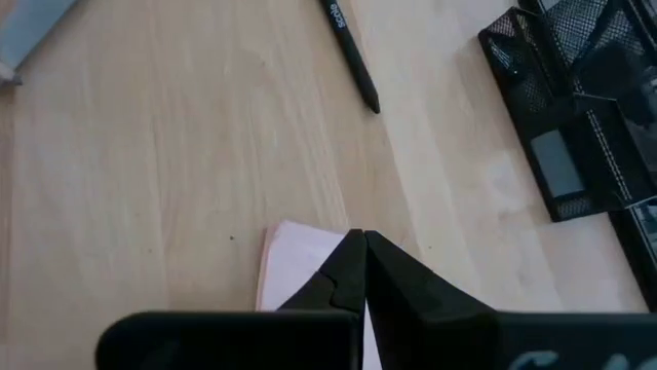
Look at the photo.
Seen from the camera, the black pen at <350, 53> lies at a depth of 22 cm.
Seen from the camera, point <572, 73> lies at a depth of 33 cm.
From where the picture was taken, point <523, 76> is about 30 cm away.
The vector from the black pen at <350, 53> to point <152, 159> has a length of 14 cm.
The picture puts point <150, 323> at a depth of 3 cm.
